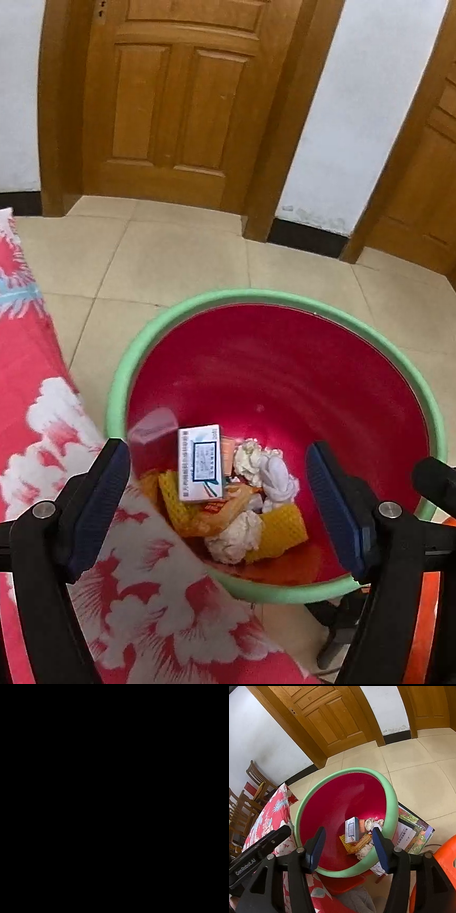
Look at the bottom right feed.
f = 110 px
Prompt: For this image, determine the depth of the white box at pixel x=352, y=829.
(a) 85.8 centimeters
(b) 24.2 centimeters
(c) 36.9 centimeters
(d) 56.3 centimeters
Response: (c)

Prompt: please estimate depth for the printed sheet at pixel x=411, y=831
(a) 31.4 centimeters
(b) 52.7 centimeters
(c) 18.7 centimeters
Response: (a)

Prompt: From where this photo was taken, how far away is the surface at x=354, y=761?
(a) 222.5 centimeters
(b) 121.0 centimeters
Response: (b)

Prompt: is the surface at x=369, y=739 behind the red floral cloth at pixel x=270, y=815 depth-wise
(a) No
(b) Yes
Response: (b)

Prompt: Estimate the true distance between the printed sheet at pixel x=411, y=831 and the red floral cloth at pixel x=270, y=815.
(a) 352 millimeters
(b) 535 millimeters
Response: (b)

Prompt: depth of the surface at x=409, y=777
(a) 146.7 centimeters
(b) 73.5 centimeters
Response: (b)

